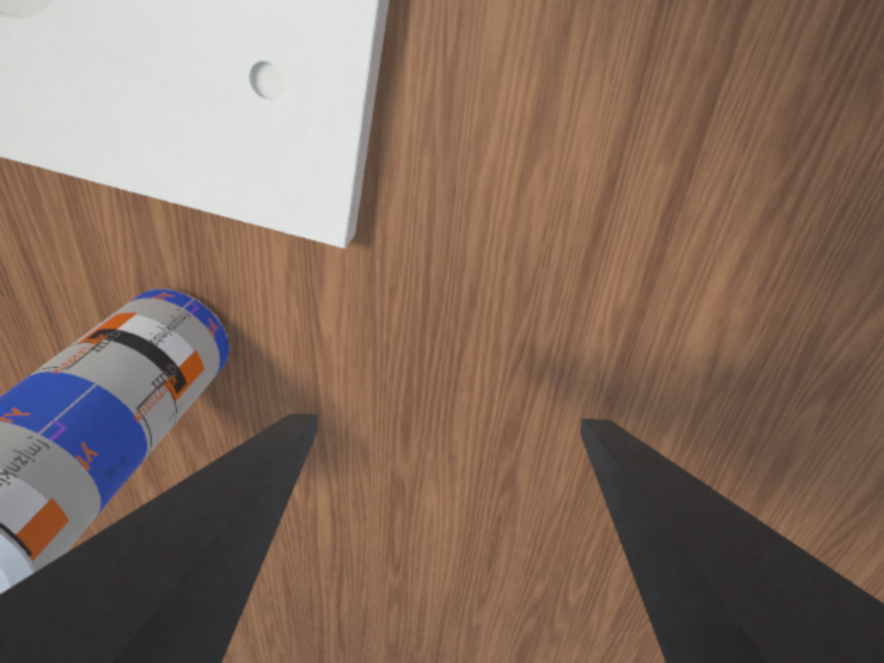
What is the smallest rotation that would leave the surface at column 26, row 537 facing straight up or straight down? About 90°.
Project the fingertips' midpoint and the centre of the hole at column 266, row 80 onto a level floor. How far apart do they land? About 10cm.
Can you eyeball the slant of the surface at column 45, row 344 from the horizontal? About 0°.
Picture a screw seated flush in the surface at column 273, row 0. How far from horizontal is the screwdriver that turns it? About 90°.
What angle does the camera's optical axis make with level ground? About 58°.
